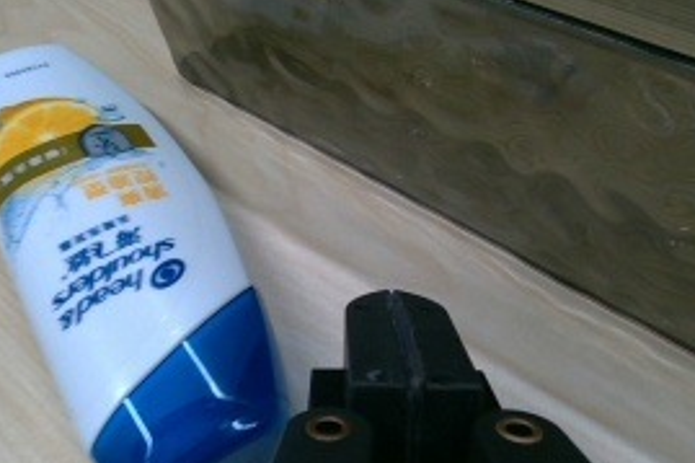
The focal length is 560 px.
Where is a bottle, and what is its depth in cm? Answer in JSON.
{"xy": [140, 298], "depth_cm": 13.7}
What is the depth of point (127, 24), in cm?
25.1
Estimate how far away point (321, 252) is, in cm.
17.7
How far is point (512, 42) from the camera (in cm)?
11.4
